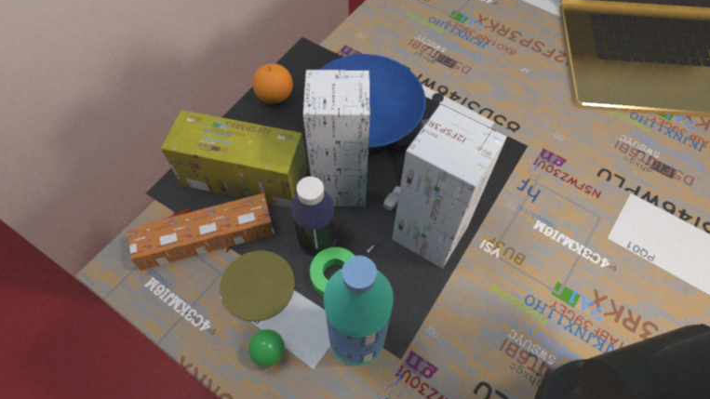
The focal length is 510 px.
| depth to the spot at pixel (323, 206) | 59.2 cm. |
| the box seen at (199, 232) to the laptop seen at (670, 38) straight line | 82.9 cm. |
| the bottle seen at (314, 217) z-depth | 59.4 cm. |
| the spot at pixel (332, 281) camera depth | 49.2 cm. |
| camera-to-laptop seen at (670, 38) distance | 87.2 cm. |
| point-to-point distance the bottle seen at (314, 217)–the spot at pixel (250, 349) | 16.7 cm. |
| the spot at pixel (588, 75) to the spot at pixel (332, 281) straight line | 59.3 cm. |
